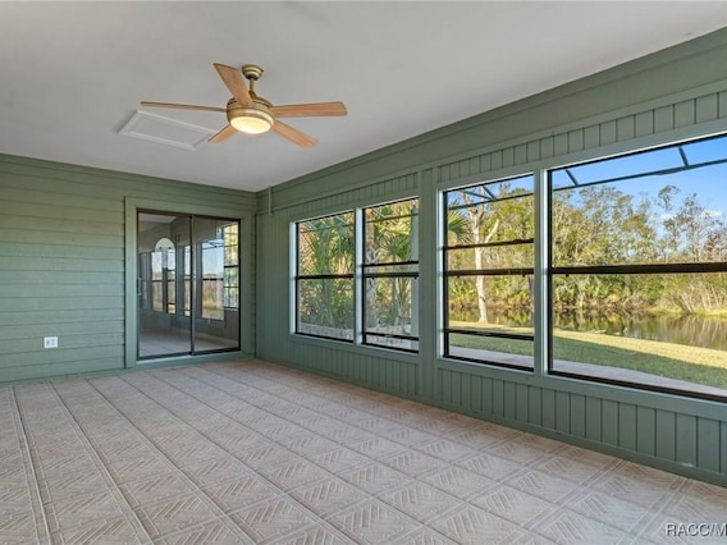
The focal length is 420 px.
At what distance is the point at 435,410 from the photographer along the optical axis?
13.6 ft

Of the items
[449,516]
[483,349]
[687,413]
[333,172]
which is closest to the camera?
[449,516]

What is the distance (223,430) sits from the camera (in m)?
3.50

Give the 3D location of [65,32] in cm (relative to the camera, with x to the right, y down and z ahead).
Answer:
(-182, -147, 252)

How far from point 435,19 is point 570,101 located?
4.68ft

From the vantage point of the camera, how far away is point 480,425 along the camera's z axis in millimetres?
3694

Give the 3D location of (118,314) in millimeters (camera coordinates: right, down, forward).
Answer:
(-3332, 565, 5625)

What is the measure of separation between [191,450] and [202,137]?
308cm

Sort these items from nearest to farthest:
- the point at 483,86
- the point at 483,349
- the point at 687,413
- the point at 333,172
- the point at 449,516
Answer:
the point at 449,516 → the point at 687,413 → the point at 483,86 → the point at 483,349 → the point at 333,172

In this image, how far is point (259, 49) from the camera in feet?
8.93

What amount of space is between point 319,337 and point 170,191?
3071mm

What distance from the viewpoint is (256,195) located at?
7025 mm

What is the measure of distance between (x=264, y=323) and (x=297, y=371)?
4.07 feet

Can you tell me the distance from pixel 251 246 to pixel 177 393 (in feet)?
9.67

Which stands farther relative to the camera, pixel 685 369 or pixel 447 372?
pixel 447 372

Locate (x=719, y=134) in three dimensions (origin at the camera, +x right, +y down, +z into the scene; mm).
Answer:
(2225, -860, 2710)

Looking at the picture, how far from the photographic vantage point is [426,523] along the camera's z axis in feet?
7.19

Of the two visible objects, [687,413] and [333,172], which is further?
[333,172]

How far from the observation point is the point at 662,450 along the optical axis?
284cm

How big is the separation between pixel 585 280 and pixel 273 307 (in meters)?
4.51

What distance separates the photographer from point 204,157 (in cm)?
509

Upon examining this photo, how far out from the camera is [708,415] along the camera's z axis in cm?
267

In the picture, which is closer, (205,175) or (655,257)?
(655,257)
